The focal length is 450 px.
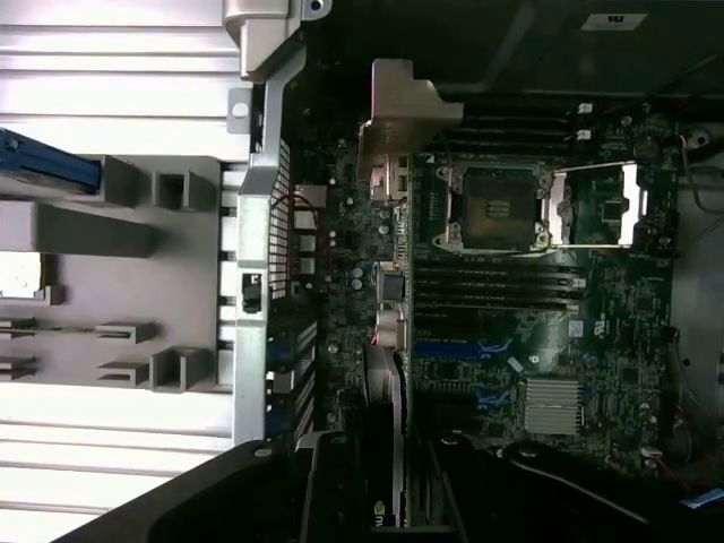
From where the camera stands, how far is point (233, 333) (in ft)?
1.31

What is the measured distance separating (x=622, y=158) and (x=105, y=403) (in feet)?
1.63

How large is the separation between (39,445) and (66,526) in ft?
0.26

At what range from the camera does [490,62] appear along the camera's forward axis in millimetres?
313

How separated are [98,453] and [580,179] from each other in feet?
1.60

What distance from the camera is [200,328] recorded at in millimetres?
397

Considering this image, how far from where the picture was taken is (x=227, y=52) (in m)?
0.39

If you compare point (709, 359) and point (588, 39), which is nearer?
point (588, 39)

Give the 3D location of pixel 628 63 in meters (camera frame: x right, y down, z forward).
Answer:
(0.182, -0.145, 0.300)

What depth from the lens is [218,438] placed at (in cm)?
39.9

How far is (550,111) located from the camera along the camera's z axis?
35.8 cm

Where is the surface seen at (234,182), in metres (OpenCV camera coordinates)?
(-0.112, -0.084, 0.395)

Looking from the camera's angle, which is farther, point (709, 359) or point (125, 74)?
point (125, 74)

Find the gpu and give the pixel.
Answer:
(387, 328)

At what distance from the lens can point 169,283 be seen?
397 millimetres

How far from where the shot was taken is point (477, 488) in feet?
0.28

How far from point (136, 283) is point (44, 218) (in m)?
0.14

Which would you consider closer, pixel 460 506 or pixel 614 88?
pixel 460 506
